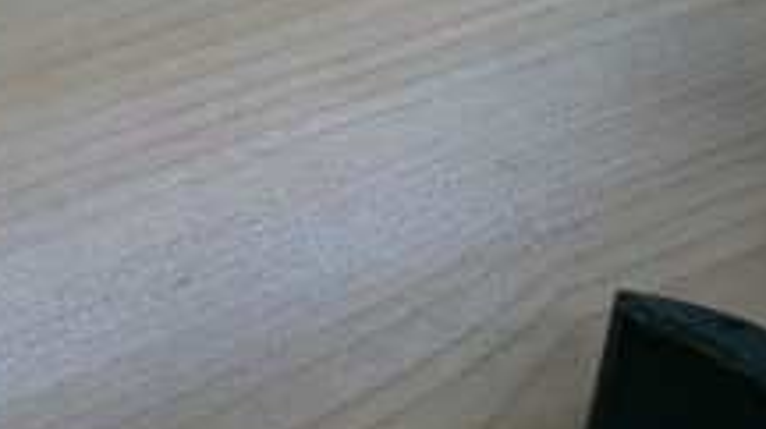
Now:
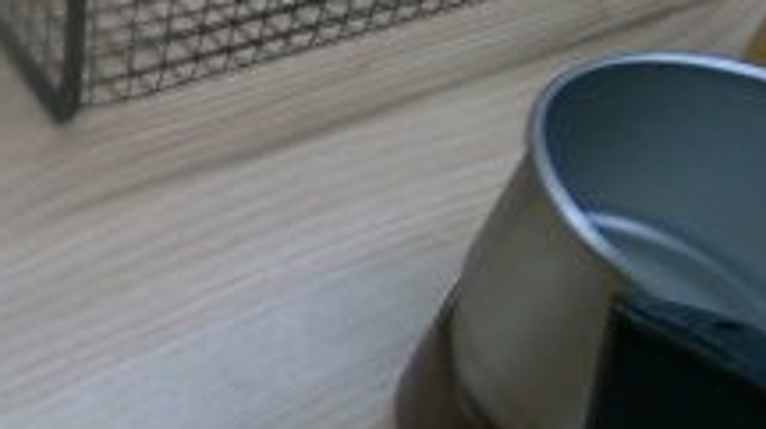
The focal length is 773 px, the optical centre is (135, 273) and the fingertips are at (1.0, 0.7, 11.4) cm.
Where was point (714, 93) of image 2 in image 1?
out of view
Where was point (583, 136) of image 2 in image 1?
out of view
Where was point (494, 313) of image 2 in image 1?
out of view
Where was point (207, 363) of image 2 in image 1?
[457, 126]
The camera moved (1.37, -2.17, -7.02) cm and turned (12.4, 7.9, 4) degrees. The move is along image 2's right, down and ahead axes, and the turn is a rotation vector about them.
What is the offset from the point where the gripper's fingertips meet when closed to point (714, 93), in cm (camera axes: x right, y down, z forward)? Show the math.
In image 1: out of view, so can't triangulate
Estimated depth ≈ 15.2 cm
Right of the camera = (x - centre x) × depth / focal length = (714 - 135) × 15.2 / 773 = 11.4 cm
Down from the camera = (y - centre y) × depth / focal length = (93 - 273) × 15.2 / 773 = -3.5 cm
Offset = (right, down, depth) - fingertips = (11.4, -3.5, 15.2) - (1.0, 0.7, 11.4) = (10.4, -4.2, 3.8) cm
Between the fingers? no
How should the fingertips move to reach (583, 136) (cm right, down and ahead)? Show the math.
In image 1: out of view, so can't triangulate
Estimated depth ≈ 16.0 cm
Right of the camera = (x - centre x) × depth / focal length = (583 - 135) × 16.0 / 773 = 9.3 cm
Down from the camera = (y - centre y) × depth / focal length = (136 - 273) × 16.0 / 773 = -2.8 cm
Offset = (right, down, depth) - fingertips = (9.3, -2.8, 16.0) - (1.0, 0.7, 11.4) = (8.3, -3.5, 4.6) cm
Between the fingers? no
